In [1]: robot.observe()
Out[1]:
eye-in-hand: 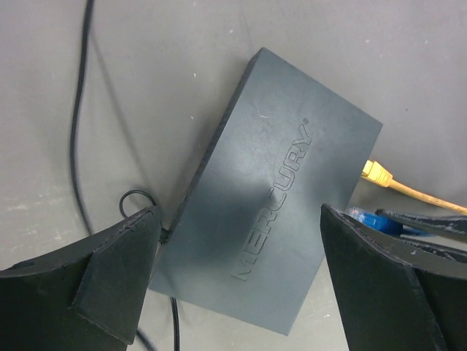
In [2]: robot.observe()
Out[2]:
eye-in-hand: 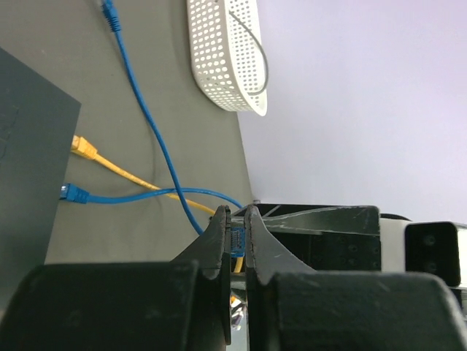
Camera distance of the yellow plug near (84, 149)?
The depth is 9.8 inches.

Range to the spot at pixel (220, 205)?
The camera is 21.8 inches from the spot at pixel (220, 205).

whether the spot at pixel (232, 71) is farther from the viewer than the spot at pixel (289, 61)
no

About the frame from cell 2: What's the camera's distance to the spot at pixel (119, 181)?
Approximately 12.0 inches.

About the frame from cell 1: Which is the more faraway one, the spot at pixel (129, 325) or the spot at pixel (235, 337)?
The spot at pixel (235, 337), I'd say.

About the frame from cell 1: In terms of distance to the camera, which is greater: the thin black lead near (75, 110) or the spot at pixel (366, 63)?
It would be the spot at pixel (366, 63).

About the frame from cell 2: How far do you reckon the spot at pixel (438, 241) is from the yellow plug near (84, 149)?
Somewhere around 11.3 inches.

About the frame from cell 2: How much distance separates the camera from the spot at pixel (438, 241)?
Its depth is about 7.6 inches.

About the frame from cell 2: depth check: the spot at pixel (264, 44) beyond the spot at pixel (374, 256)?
yes

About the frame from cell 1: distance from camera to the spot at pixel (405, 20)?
8.7 inches, roughly.

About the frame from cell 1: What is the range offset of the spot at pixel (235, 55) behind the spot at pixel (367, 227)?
Roughly 3.3 inches farther from the camera.

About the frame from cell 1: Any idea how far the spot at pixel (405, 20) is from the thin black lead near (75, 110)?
It's about 9.8 inches.

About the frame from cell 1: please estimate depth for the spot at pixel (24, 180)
I'd say 6.6 inches.

